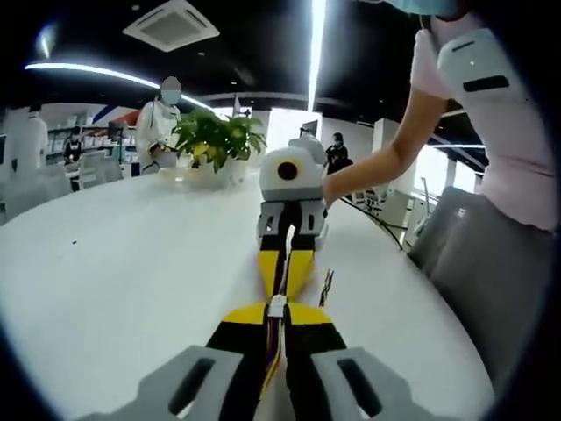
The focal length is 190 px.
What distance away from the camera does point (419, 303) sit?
0.557ft

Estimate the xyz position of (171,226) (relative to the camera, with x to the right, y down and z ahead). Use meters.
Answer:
(-0.203, 0.017, 0.305)

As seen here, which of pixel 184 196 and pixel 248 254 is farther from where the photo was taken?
pixel 184 196

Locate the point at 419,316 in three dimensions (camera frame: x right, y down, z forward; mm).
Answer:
(165, 116, 147)

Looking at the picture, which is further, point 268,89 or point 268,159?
point 268,89

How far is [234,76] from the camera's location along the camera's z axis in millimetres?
3319

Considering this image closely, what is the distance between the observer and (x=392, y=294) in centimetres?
19.1

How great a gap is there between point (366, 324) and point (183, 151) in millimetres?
752

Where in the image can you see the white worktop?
(115, 263)

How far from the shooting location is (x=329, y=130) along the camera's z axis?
16.135 feet

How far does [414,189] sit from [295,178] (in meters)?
5.004

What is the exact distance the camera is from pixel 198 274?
0.196 metres

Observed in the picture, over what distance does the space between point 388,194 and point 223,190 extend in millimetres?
3713

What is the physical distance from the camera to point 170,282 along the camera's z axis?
0.559 feet

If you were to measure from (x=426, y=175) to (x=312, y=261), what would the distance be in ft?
17.955

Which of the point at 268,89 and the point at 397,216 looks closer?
the point at 397,216

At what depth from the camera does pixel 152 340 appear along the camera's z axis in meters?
0.096

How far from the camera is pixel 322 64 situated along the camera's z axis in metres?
2.541

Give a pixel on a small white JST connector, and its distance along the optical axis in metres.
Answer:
[276, 305], 0.120 metres
